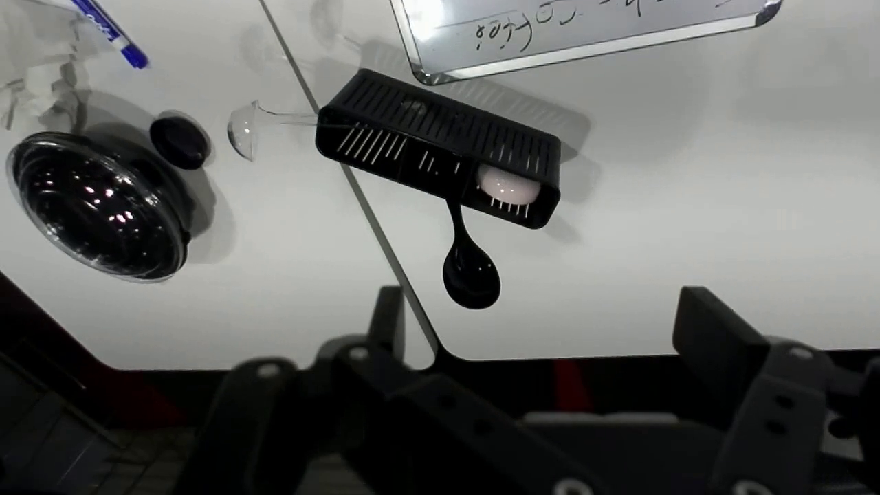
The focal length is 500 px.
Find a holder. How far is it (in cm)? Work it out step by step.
Position in the image: (440, 130)
Endpoints: (326, 106), (558, 187)
Size in pixels = √((558 - 326)² + (187 - 106)²) = 246 px
True size ≈ 24.8 cm
Distance from the camera = focal length × true size / size in pixels = 500 × 24.8 / 246 = 50.4 cm
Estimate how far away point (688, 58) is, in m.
0.501
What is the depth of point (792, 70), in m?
0.487
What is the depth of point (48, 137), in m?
0.634
